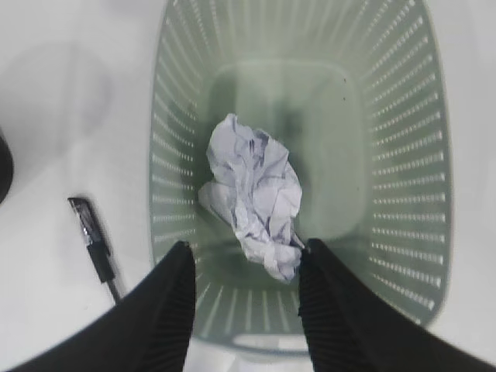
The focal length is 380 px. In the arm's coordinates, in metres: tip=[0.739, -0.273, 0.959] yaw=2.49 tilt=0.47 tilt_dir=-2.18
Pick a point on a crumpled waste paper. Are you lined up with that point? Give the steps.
Crumpled waste paper: pixel (255, 196)
Going straight down, the gripper lands at: (246, 223)
Gap right in the image ≈ 0.006 m
Gap up in the image ≈ 0.015 m
Image right, in the arm's axes = (cos(yaw), sin(yaw)) = (cos(2.49), sin(2.49)) = (-0.795, 0.606)
Image up, in the arm's axes = (-sin(yaw), cos(yaw)) = (-0.606, -0.795)
Move = gap right * image right + gap up * image up = 0.006 * (-0.795, 0.606) + 0.015 * (-0.606, -0.795) = (-0.014, -0.008) m
Goal = tip + move = (0.739, -0.273) + (-0.014, -0.008) = (0.725, -0.281) m
Distance to move = sqrt((-0.014)^2 + (-0.008)^2) = 0.016 m
Lined up (within 0.02 m)? 0.016 < 0.02, so yes
